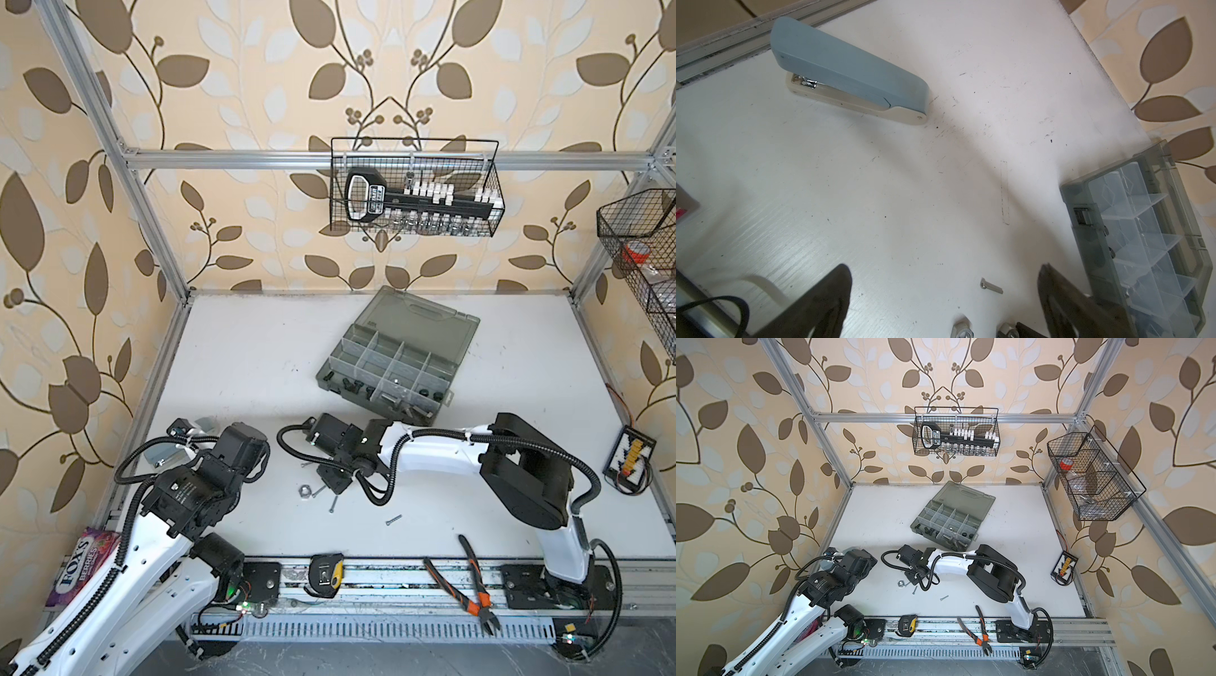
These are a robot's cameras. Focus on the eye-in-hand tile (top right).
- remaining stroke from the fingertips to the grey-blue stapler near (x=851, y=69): 5 inches.
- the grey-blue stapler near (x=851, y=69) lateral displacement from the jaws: 3 inches left.
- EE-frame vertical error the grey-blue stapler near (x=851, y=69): 3 inches up.
